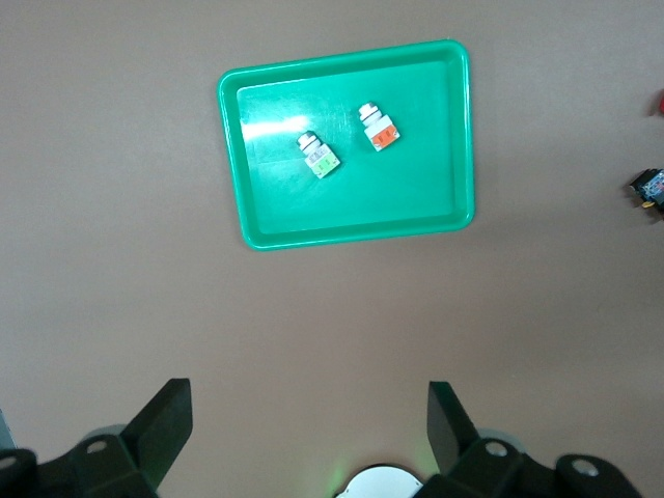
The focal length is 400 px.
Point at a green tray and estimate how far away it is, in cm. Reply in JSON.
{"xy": [411, 187], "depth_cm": 58.8}
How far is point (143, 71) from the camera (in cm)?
55.9
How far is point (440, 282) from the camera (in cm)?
62.4
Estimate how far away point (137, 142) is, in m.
0.585
